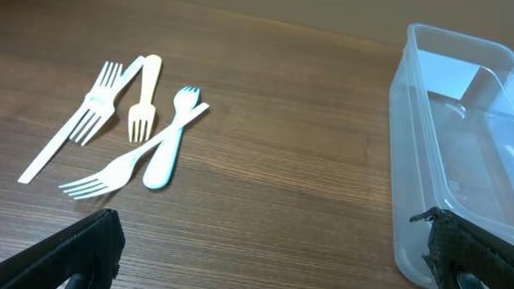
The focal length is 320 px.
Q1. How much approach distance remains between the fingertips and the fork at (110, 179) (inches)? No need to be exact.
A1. 6 in

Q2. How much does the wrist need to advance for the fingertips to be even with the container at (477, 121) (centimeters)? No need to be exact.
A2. 32 cm

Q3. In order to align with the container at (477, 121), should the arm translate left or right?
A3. Right

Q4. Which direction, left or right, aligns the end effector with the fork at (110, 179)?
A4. Left

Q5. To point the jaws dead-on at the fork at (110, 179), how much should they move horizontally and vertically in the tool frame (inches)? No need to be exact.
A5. Left 6 in / down 4 in

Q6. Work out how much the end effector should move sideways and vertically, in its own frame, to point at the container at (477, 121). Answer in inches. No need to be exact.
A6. Right 11 in / down 5 in

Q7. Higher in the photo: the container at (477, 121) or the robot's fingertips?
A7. The container at (477, 121)

